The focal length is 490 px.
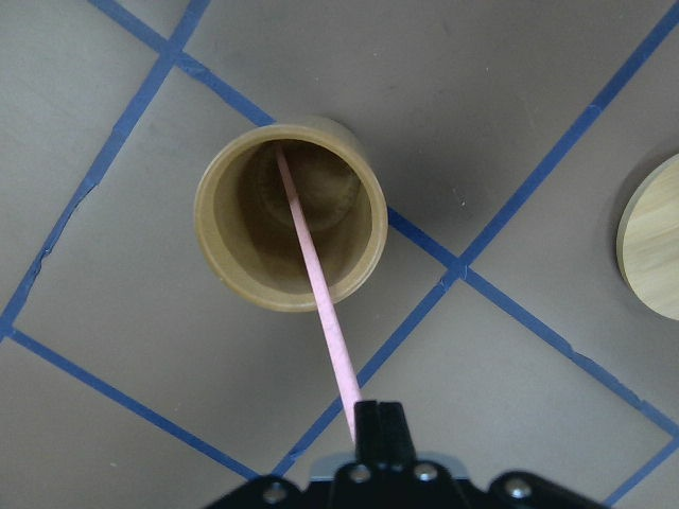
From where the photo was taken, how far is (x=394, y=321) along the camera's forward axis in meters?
0.363

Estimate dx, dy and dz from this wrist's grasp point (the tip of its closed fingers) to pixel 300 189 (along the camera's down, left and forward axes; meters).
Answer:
(-0.101, 0.041, 0.165)

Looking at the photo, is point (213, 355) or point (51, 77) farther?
point (213, 355)

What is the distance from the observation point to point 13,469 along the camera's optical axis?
40.4 centimetres

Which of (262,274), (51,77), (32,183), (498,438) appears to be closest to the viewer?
(262,274)

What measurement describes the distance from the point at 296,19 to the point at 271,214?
0.123 metres

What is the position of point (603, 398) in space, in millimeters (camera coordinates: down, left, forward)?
(115, -201, 381)

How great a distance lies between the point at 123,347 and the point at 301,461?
0.552 ft

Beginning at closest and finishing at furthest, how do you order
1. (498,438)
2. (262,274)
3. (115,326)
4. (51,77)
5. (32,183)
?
(262,274)
(51,77)
(32,183)
(115,326)
(498,438)

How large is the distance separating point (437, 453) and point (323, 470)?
9.4 centimetres

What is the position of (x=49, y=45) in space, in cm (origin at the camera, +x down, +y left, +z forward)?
(-13.0, 18.7, 30.7)

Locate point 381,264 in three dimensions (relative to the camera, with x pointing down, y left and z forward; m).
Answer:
(0.010, -0.025, 0.350)

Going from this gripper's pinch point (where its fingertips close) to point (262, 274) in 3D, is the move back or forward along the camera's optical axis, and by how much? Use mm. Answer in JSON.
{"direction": "forward", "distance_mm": 81}

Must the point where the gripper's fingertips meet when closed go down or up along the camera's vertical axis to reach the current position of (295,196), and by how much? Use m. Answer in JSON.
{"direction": "up", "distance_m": 0.091}

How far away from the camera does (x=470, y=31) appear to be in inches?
12.00

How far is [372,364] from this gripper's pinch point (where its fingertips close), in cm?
21.6

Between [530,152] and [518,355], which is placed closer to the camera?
[530,152]

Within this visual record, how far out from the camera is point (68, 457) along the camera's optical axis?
1.314 ft

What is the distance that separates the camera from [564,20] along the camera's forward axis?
0.993 ft

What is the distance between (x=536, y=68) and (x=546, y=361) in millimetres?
211

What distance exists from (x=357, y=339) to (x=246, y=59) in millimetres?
209

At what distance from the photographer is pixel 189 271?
1.156 feet

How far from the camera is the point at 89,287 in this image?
35.6 cm

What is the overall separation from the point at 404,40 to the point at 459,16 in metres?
0.036

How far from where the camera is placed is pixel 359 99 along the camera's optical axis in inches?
12.48

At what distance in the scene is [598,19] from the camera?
302 mm
